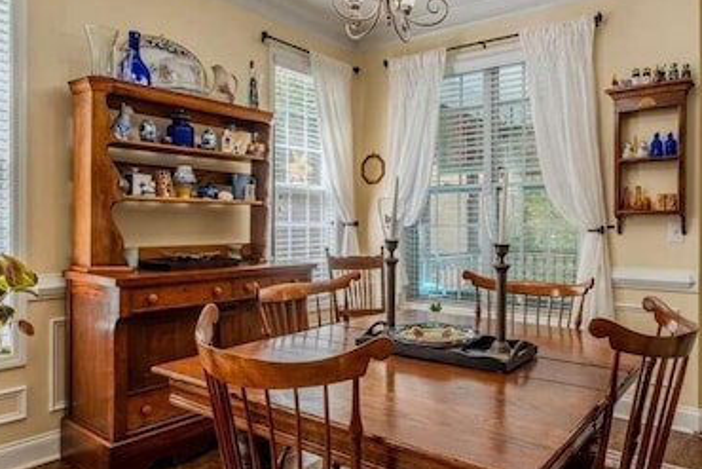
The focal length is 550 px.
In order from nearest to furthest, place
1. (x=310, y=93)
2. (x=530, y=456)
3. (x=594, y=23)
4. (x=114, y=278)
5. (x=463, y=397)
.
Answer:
(x=530, y=456), (x=463, y=397), (x=114, y=278), (x=594, y=23), (x=310, y=93)

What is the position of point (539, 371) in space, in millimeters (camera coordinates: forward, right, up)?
(1742, 620, -448)

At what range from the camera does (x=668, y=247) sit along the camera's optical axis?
134 inches

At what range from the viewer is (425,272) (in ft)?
15.1

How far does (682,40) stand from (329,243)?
9.61 ft

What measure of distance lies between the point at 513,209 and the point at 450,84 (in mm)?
1165

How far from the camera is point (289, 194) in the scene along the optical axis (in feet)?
14.2

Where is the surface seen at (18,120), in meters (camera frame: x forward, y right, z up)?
(2.89, -1.67, 0.57)

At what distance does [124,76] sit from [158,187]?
0.63 metres

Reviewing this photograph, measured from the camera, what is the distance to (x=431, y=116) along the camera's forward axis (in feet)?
14.4

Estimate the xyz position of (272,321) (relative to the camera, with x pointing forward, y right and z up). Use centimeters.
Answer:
(238, -33, -38)

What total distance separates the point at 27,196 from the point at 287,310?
155 centimetres

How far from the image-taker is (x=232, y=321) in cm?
327

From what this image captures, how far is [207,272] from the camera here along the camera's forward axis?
120 inches

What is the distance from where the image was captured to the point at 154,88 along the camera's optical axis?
10.2 feet

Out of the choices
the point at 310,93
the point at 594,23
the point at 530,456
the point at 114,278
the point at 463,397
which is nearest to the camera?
the point at 530,456

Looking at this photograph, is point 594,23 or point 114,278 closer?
point 114,278

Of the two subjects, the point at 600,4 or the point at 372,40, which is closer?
the point at 600,4

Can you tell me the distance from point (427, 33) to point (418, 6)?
1.09 ft

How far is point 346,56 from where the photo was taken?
4.85 metres

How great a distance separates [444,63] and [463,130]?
1.79 ft

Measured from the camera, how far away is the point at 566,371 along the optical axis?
1737 millimetres

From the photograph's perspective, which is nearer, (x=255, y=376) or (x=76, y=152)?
(x=255, y=376)
